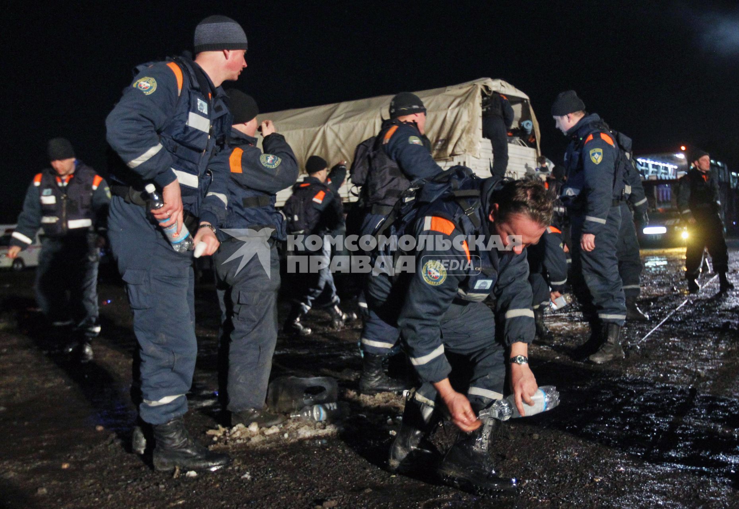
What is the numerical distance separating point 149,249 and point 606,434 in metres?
2.57

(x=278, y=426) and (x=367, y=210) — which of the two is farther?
(x=367, y=210)

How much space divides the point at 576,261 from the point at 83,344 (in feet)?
14.9

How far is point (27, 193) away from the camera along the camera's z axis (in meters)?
5.55

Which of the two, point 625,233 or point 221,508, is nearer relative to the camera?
point 221,508

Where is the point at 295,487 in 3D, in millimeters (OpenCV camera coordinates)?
(-330, 1045, 2643)

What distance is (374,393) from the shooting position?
158 inches

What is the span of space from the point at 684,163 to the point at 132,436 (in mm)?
19702

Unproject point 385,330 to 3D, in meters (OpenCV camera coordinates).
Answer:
(0.10, 0.51, 3.95)

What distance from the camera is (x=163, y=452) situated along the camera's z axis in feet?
9.31

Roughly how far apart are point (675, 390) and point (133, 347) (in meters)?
4.82

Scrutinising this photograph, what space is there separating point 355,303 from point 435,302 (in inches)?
261

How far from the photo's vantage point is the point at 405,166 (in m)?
4.43

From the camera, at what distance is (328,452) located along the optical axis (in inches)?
120

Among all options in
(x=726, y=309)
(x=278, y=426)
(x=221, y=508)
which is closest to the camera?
(x=221, y=508)

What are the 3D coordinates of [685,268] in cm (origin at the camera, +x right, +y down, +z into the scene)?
(543, 24, 1013)

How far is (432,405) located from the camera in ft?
8.83

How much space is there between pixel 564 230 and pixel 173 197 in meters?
8.81

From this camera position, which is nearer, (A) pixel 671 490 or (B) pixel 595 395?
(A) pixel 671 490

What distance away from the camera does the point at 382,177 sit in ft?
15.0

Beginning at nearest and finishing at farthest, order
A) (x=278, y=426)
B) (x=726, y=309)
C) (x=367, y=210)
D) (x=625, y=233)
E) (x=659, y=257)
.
(x=278, y=426) < (x=367, y=210) < (x=625, y=233) < (x=726, y=309) < (x=659, y=257)

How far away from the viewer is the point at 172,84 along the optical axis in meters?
2.73

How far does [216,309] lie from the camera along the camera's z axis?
28.2ft
